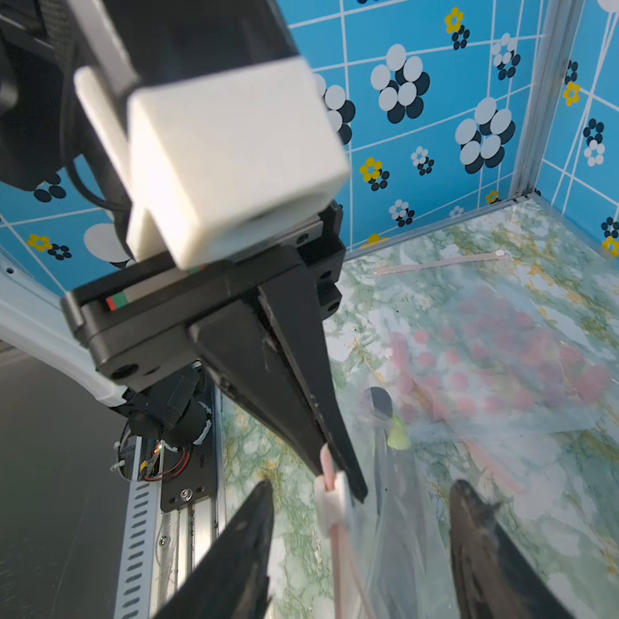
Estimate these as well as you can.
From the current fingertip position, the white slider located at (x=330, y=501) is reached by moving 0 inches to the left, 1 inch down and 1 inch forward.
